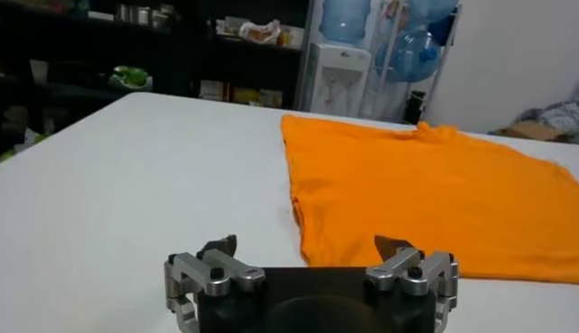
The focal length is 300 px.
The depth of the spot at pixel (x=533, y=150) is 26.7 inches.
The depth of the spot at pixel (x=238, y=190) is 14.0 inches.
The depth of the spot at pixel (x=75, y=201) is 11.7 inches.
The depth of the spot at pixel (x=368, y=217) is 13.2 inches.
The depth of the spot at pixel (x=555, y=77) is 85.7 inches.
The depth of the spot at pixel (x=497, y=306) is 9.7 inches.
